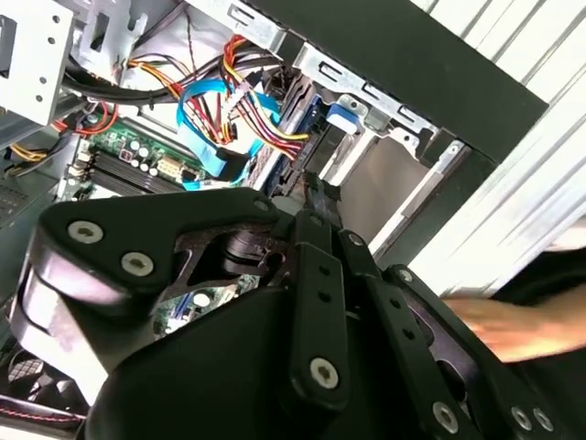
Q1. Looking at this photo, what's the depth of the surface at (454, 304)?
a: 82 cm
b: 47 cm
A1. b

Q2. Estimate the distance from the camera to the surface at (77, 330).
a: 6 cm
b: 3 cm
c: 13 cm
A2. a

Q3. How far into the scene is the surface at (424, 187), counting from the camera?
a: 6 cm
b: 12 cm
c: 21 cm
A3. c

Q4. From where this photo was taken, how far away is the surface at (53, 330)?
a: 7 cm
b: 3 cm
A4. a

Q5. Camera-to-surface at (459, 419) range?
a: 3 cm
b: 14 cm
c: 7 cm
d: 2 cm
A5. c

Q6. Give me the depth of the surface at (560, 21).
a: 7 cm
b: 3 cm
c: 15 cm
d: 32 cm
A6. d

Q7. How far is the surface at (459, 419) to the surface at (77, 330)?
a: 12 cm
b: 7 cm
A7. b

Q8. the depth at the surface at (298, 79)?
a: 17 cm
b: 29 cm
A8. b

